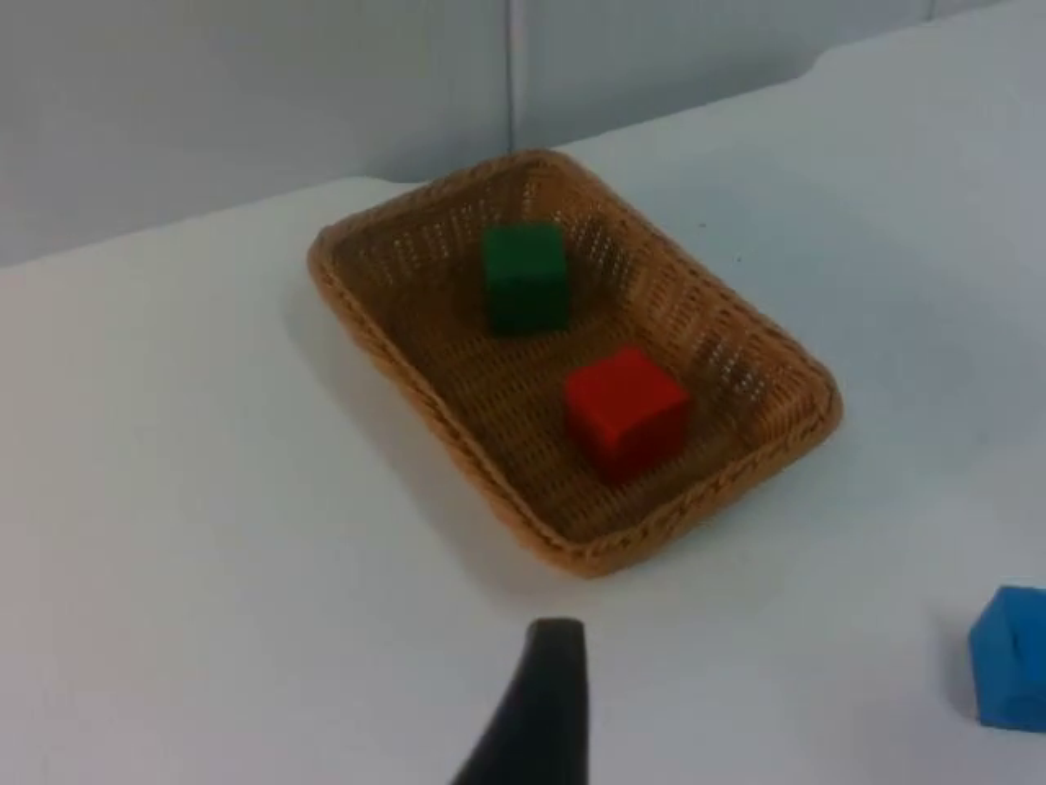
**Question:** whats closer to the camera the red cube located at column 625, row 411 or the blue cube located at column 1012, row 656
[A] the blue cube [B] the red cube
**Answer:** A

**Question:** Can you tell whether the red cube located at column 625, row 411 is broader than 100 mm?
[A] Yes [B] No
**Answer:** B

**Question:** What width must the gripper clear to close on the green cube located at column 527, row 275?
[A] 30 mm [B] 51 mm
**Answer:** B

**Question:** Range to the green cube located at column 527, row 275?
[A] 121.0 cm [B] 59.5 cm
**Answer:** B

